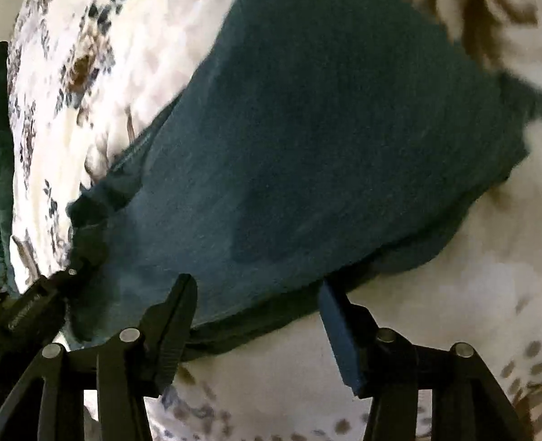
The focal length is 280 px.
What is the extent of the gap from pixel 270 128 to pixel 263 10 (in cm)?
5.8

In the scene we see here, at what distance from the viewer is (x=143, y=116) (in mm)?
201

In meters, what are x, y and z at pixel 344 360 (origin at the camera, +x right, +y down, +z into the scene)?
(0.025, 0.046, 0.081)

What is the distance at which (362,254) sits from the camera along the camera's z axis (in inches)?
4.99

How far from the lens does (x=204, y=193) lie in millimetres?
153

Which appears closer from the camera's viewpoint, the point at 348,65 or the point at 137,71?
the point at 348,65

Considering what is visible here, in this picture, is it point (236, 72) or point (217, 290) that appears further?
point (217, 290)

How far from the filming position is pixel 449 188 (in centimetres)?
9.9

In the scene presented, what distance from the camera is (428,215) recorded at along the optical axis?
0.355ft

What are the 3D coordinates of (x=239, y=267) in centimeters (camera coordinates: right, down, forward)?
(-1.8, 2.6, 15.5)

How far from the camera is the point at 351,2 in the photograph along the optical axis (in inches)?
3.38

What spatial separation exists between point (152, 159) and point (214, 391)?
20.4 centimetres

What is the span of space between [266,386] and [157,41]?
11.59 inches

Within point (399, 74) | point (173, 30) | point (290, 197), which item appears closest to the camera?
point (399, 74)

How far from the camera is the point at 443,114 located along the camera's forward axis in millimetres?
88

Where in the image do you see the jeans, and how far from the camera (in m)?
(303, 136), 0.117 m

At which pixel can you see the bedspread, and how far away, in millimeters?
(433, 305), 128 millimeters

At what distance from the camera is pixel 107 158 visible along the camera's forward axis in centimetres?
23.7

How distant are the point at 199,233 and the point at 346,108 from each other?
0.359 ft
